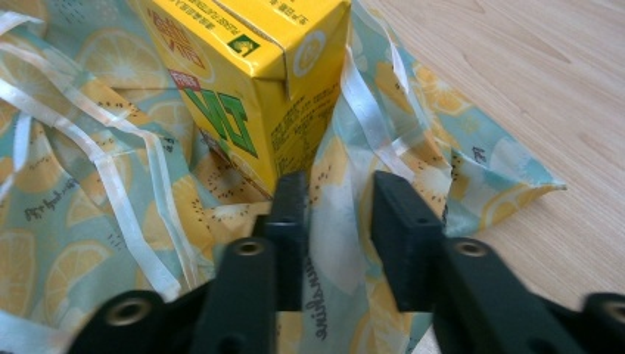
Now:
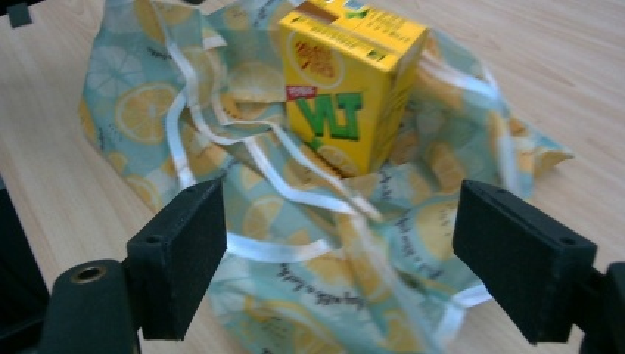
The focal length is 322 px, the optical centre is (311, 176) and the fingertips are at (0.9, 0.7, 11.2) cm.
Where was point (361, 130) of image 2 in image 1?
[255, 145]
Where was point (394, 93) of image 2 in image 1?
[300, 98]
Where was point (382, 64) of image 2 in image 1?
[249, 62]
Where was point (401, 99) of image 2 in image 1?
[325, 102]
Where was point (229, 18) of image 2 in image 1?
out of view
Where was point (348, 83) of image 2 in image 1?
[221, 81]
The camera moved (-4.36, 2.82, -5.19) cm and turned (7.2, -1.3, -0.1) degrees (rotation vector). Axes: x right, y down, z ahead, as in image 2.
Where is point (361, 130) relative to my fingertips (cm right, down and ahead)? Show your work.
In image 1: (255, 145)
Lens distortion: small
Without the rotation = (255, 145) rotated by (-7.2, 1.3, 0.1) degrees = (263, 186)
Parallax in x = 263 - 361 = -98 px
Pixels from centre = 263 - 311 = -48 px
Depth = (focal length * move right - pixels from centre * move ahead) / parallax = (322 * (-4.36) - (-48) * (-5.19)) / (-98) = (-1403.92 - 249.12) / (-98) = -1653.04 / (-98) = 16.9 cm
Right of the camera = (x - centre x) * depth / focal length = (361 - 311) * 16.9 / 322 = 2.6 cm
Down from the camera = (y - centre y) * depth / focal length = (130 - 176) * 16.9 / 322 = -2.4 cm
Offset = (right, down, depth) - fingertips = (2.6, -2.4, 16.9) - (0.9, 0.7, 11.2) = (1.7, -3.1, 5.7) cm
Would closing now pinch that exact spot? no
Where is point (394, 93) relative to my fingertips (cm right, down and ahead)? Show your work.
In image 1: (300, 98)
Lens distortion: small
Without the rotation = (300, 98) rotated by (-7.2, 1.3, 0.1) degrees = (308, 140)
Parallax in x = 308 - 394 = -86 px
Pixels from centre = 308 - 311 = -3 px
Depth = (focal length * move right - pixels from centre * move ahead) / parallax = (322 * (-4.36) - (-3) * (-5.19)) / (-86) = (-1403.92 - 15.57) / (-86) = -1419.49 / (-86) = 16.5 cm
Right of the camera = (x - centre x) * depth / focal length = (394 - 311) * 16.5 / 322 = 4.3 cm
Down from the camera = (y - centre y) * depth / focal length = (93 - 176) * 16.5 / 322 = -4.3 cm
Offset = (right, down, depth) - fingertips = (4.3, -4.3, 16.5) - (0.9, 0.7, 11.2) = (3.4, -5.0, 5.3) cm
Would closing now pinch that exact spot? no
